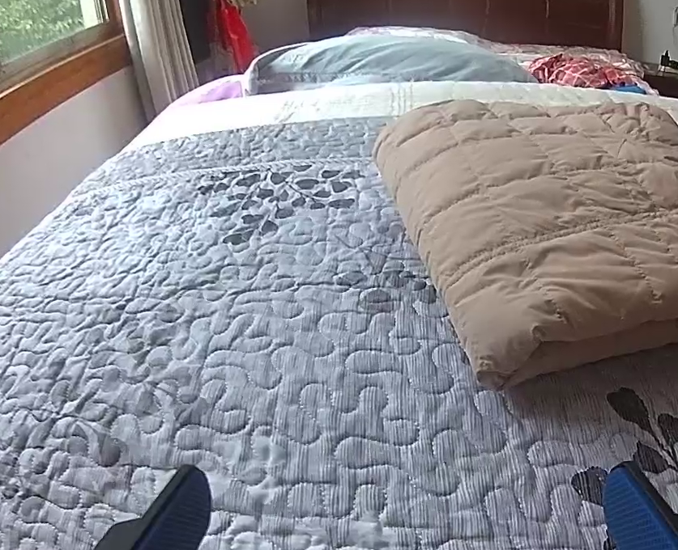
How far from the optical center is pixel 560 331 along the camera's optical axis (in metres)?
0.230

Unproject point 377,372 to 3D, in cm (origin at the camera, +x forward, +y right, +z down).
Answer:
(29.7, 2.3, 5.9)

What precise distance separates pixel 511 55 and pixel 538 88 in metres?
1.637

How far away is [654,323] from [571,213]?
8.3 cm

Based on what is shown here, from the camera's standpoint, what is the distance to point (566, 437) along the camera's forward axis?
0.239m

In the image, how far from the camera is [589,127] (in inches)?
14.44

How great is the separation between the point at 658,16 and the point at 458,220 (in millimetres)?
3016

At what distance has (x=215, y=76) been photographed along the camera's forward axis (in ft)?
7.241

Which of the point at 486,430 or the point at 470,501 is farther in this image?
the point at 486,430

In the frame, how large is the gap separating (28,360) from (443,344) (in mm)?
334

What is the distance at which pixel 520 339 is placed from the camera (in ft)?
0.767

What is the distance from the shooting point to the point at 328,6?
2.518 meters

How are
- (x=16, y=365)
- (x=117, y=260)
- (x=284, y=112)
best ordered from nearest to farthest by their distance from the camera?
(x=16, y=365) → (x=117, y=260) → (x=284, y=112)

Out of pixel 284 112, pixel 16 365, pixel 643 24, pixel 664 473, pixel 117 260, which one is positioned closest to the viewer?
pixel 664 473

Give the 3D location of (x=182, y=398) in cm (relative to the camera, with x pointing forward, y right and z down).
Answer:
(30.1, -10.1, 7.6)

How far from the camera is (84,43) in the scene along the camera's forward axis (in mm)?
1586

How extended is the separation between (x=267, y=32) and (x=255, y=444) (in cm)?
283.7

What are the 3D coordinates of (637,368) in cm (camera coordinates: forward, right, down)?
(26.5, 18.4, 5.5)

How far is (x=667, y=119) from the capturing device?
361 mm

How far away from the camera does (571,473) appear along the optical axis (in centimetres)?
22.2

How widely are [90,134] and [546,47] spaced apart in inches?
87.21

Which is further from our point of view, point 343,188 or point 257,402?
point 343,188
